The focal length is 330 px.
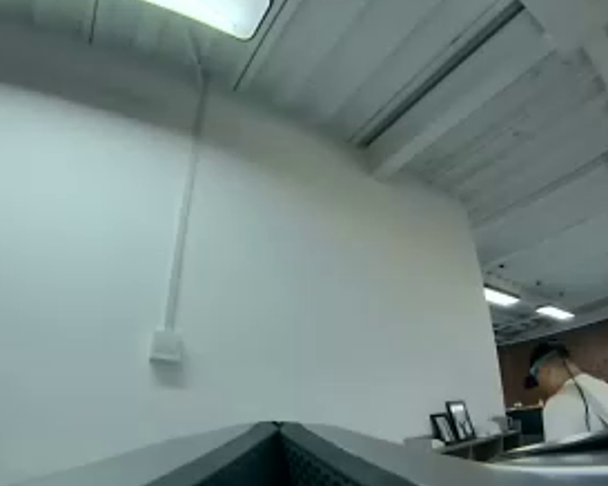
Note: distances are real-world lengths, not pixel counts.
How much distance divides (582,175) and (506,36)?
1277mm

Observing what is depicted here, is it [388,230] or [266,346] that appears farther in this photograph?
[388,230]

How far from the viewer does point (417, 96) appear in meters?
1.577

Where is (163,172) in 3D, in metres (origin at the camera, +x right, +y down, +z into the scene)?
(-0.481, -0.247, 1.092)

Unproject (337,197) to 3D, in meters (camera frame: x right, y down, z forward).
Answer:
(0.154, -0.211, 1.539)

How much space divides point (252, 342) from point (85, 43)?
52.92 inches

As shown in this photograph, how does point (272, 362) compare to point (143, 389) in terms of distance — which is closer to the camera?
point (143, 389)

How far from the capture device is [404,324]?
4.831 ft

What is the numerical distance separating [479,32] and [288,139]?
0.988 m

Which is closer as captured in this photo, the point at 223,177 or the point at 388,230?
the point at 223,177

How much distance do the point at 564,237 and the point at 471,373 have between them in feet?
6.255

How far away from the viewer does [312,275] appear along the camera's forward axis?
4.208ft

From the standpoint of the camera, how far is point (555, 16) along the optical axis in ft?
3.353

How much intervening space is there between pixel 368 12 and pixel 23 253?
1.480 meters

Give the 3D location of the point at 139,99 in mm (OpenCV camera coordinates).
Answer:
(-618, -556, 1146)

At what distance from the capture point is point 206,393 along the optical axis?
895 millimetres

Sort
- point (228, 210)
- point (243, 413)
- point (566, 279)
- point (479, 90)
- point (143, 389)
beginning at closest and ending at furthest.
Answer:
point (143, 389) → point (243, 413) → point (228, 210) → point (479, 90) → point (566, 279)

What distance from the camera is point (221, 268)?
1.083 m

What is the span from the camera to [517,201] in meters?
2.255

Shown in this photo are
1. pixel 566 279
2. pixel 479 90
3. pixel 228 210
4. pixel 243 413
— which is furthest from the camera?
pixel 566 279

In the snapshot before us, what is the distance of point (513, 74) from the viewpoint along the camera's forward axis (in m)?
1.288

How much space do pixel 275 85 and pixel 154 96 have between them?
56.0 cm

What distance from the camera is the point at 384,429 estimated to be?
1193mm
